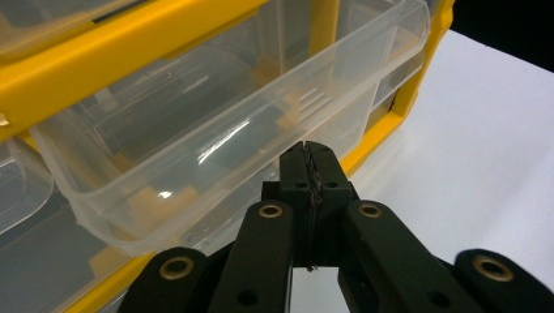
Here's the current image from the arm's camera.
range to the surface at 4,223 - 7 cm.
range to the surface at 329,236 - 8 cm.
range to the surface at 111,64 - 7 cm.
